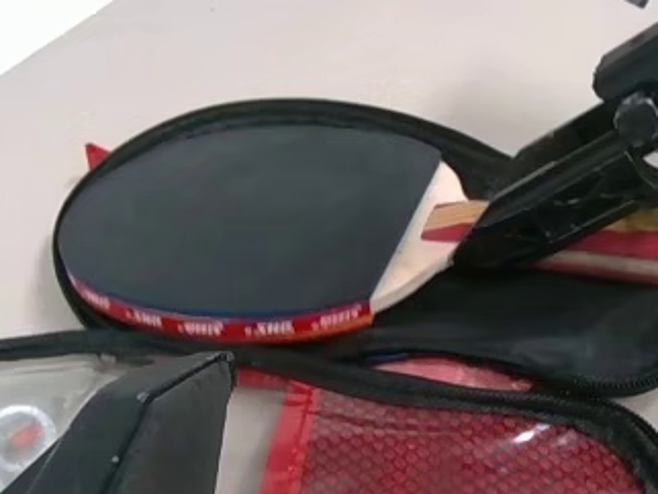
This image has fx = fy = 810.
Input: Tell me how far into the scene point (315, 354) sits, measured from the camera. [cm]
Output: 27.4 cm.
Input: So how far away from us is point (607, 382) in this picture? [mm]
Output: 241 mm.
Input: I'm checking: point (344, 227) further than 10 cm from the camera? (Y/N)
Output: Y.
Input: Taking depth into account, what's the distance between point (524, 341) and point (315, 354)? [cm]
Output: 7.0 cm.
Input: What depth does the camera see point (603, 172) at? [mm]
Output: 252 mm.
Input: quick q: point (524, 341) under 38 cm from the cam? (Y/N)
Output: Y.
